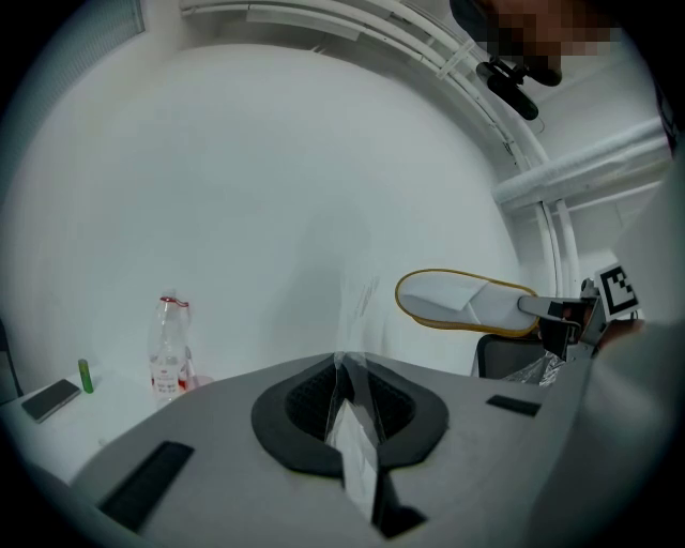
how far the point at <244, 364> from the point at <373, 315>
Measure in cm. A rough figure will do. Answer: ~37 cm
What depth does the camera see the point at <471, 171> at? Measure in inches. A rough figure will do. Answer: ~35 in
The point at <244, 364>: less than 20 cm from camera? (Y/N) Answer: N
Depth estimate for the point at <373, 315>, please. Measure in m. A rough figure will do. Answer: ~0.47 m
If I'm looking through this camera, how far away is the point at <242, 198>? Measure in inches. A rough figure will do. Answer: ~14 in
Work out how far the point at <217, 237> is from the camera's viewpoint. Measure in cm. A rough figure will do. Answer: ~34 cm
